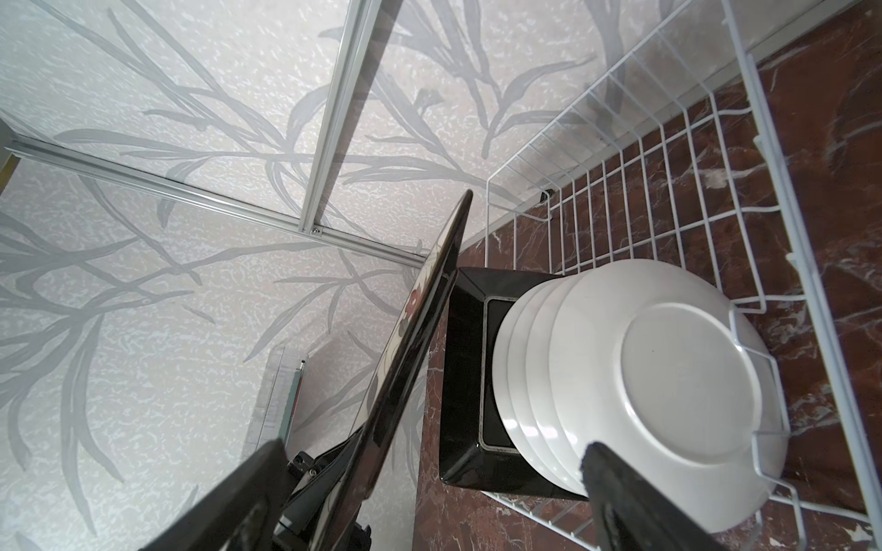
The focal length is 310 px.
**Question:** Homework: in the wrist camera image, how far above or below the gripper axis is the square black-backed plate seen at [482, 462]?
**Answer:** Around 0.192 m down, I think.

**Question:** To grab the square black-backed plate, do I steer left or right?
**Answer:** Easy: right.

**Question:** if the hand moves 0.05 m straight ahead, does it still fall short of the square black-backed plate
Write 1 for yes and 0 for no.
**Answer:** 1

